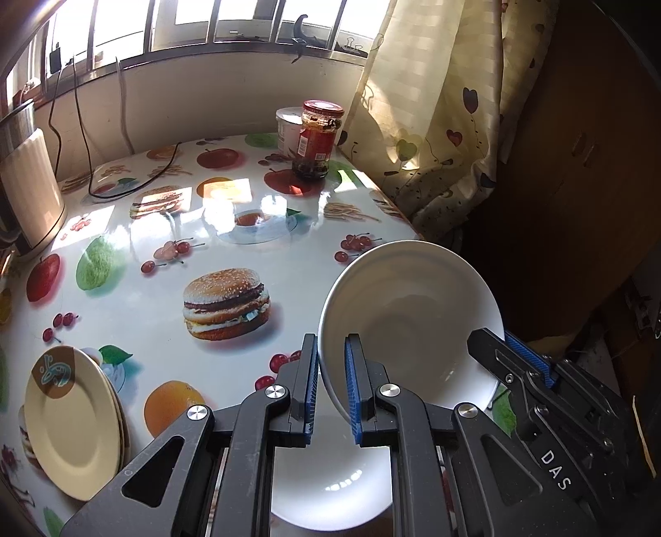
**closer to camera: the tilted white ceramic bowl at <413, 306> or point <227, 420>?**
point <227, 420>

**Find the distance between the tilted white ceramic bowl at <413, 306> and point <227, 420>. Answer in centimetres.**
approximately 12.5 centimetres

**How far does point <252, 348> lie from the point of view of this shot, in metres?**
approximately 0.228 metres

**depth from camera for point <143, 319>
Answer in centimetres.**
approximately 20.9 centimetres

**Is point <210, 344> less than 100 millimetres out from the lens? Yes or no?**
no

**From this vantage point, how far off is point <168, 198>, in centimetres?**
approximately 31.8 centimetres

